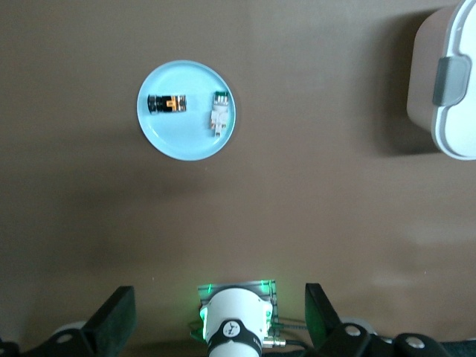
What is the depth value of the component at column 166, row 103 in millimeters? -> Approximately 527 mm
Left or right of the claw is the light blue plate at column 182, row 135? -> Left
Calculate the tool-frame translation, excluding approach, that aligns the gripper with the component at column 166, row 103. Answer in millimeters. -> Left by 126 mm / up by 172 mm
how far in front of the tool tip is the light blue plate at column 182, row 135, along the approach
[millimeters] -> Approximately 416 mm
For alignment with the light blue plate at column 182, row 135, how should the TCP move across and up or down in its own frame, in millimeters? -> Left by 105 mm / up by 117 mm
